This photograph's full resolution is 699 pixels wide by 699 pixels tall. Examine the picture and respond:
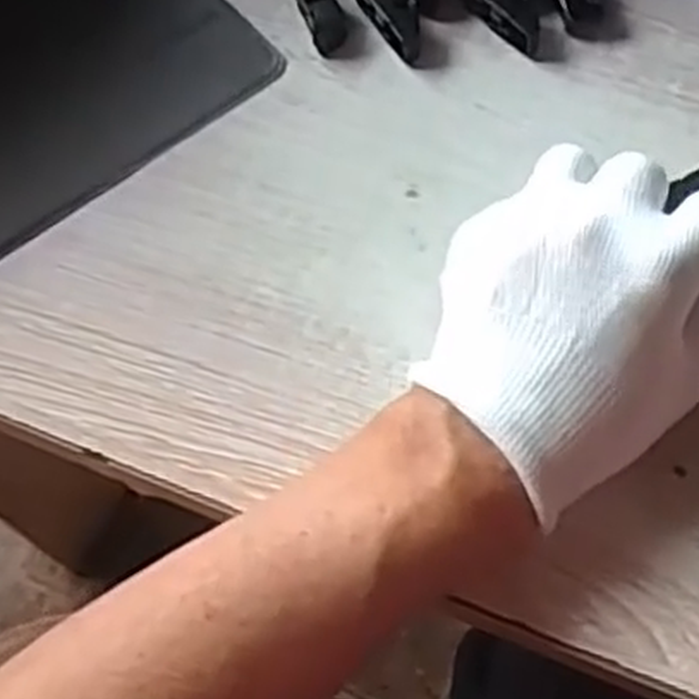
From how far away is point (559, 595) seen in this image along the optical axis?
365 millimetres

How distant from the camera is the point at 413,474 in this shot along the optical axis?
0.342m

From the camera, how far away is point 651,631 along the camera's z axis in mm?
358

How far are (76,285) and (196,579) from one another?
0.153m

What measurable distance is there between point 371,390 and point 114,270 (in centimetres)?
11.9

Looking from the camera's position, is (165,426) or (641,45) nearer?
(165,426)

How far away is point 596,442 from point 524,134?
6.26 inches

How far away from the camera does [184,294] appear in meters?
0.435

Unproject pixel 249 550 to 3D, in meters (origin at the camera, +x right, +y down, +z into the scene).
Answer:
(-0.029, 0.060, 0.338)

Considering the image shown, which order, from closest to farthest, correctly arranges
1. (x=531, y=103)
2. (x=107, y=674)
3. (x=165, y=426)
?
1. (x=107, y=674)
2. (x=165, y=426)
3. (x=531, y=103)

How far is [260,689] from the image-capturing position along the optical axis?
0.325 metres

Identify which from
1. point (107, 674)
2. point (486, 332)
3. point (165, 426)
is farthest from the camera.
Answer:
point (165, 426)

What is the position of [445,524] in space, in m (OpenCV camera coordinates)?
(0.030, 0.054, 0.339)

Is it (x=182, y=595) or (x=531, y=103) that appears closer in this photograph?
(x=182, y=595)

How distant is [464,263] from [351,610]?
0.122 meters

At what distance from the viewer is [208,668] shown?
1.055ft

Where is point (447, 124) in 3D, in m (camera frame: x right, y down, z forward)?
(0.043, -0.099, 0.456)

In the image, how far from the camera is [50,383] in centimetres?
42.5

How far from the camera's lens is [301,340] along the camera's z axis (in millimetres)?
420

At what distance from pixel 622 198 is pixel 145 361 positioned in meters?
0.194

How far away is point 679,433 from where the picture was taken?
15.25 inches

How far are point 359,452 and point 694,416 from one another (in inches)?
5.04

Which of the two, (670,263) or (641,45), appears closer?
(670,263)
